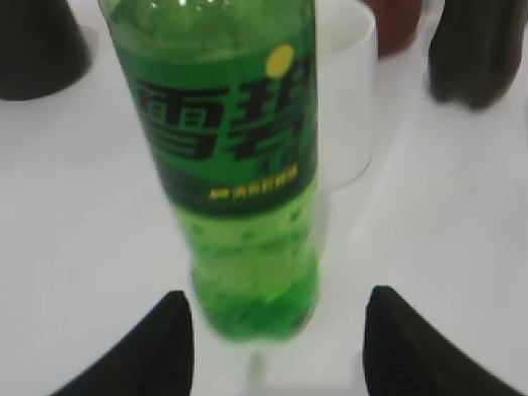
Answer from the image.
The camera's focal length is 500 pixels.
If a radar at the camera scanned the scene, which of the sprite at column 220, row 71 or the white mug at column 347, row 32 would give the longer echo delay?
the white mug

To start with the leftmost of the two items in the image, which should the arm pick up, the sprite at column 220, row 71 or the white mug at column 347, row 32?
the sprite

If a scanner swept across the photo starting from its left edge, which would it reach first, the white mug at column 347, row 32 or the sprite at column 220, row 71?
the sprite

If the white mug at column 347, row 32 is ranked as less distant from the camera than the sprite at column 220, row 71, is that ranking correct or wrong?
wrong

